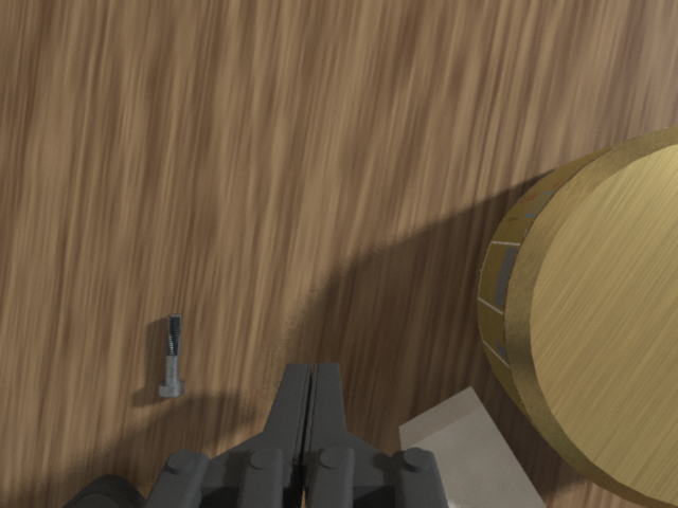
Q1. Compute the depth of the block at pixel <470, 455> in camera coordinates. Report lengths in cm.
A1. 11.4 cm

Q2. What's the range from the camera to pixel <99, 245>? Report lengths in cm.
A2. 13.5 cm

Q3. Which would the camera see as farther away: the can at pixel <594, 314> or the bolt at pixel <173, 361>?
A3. the bolt

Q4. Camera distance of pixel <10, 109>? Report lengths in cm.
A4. 13.5 cm

